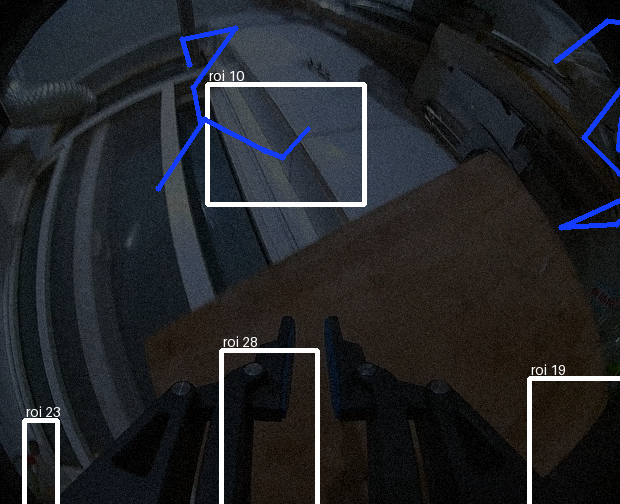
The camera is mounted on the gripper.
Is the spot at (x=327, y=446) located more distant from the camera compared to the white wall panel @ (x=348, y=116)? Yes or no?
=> No.
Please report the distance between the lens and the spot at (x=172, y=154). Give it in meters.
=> It's roughly 0.371 meters from the lens.
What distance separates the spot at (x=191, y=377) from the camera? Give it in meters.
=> Its depth is about 0.236 meters.
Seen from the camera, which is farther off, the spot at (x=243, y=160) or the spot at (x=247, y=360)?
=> The spot at (x=243, y=160) is deeper.
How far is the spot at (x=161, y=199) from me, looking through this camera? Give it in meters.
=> About 0.386 meters from the camera.
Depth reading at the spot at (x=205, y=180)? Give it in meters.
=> It's roughly 0.471 meters from the lens.
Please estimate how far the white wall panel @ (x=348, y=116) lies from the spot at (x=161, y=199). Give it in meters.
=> Just about 0.365 meters.
